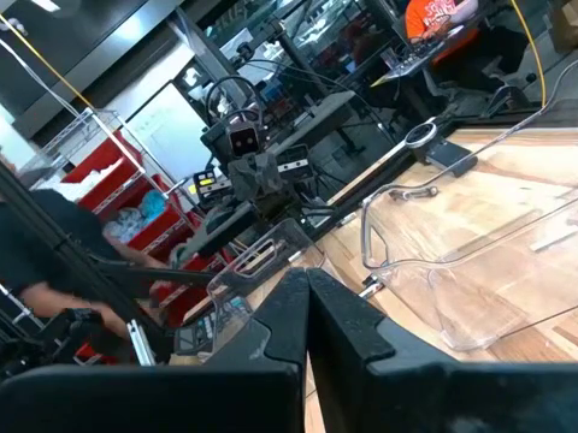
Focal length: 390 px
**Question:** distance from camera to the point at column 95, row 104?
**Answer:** roughly 325.5 cm

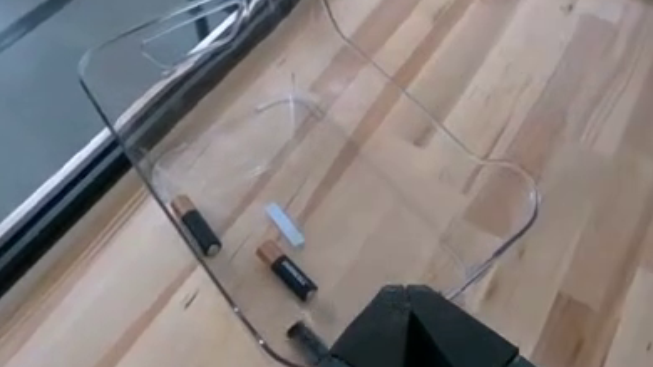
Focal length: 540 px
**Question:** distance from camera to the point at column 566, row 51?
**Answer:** roughly 50.4 cm

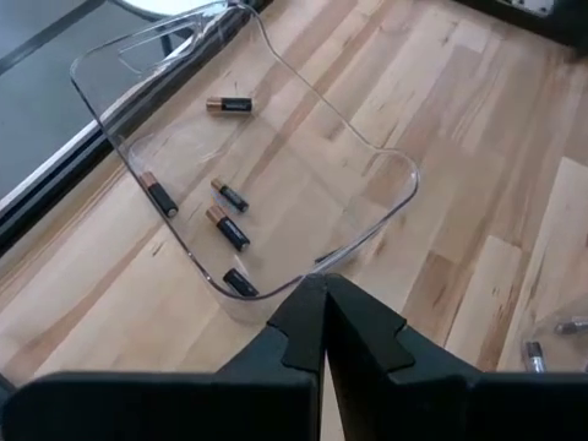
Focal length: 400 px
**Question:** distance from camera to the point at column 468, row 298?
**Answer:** roughly 35.3 cm

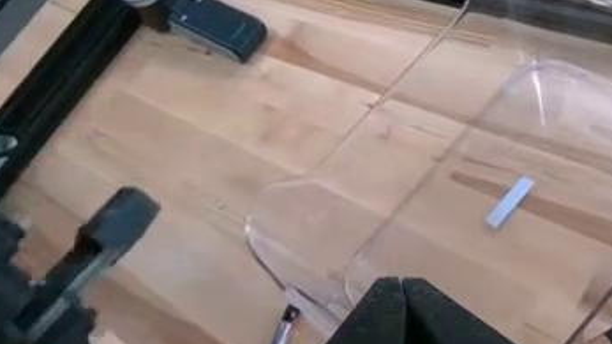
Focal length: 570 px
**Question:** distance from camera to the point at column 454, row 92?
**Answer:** roughly 43.0 cm

